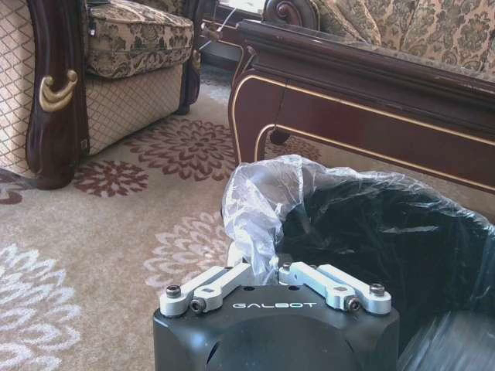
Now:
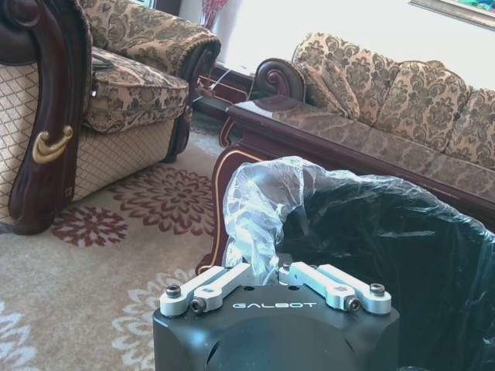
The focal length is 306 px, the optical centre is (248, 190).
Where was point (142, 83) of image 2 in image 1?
[143, 19]
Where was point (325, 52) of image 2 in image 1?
out of view
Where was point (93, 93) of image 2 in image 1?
[92, 32]
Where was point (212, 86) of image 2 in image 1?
[218, 29]
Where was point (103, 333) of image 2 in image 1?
[136, 273]
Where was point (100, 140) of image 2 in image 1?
[108, 88]
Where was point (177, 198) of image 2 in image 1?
[195, 147]
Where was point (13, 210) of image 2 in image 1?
[31, 163]
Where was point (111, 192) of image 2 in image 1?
[127, 145]
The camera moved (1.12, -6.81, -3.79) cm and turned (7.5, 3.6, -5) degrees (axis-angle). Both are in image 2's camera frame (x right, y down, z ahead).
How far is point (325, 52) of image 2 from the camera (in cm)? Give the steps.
Same point in image 1: out of view, so can't triangulate
Depth ~ 219.6 cm
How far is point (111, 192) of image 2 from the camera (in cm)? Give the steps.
Same point in image 1: (127, 145)
Lens distortion: small
With the camera's turn undone = (127, 145) rotated by (-7.5, -3.6, 5) degrees = (109, 173)
Disparity in y = 173 - 192 = -19 px
Pixels from centre = 173 - 190 = -17 px
Depth = (focal length * move down - pixels from centre * move ahead) / disparity = (306 * (-6.81) - (-17) * (-3.79)) / (-19) = (-2083.86 - 64.43) / (-19) = -2148.29 / (-19) = 113.1 cm
